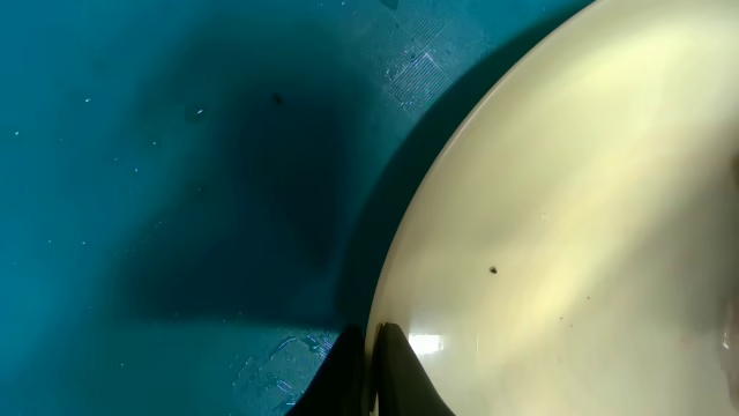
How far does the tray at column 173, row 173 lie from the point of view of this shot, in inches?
Approx. 3.4 inches
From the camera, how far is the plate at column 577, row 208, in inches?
Approx. 3.9 inches
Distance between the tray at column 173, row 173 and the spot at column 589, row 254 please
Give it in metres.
Approx. 0.110 metres
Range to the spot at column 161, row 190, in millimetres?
Approx. 88 millimetres
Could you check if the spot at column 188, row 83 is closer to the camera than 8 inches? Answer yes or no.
Yes
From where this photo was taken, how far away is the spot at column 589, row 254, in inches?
Approx. 4.1 inches
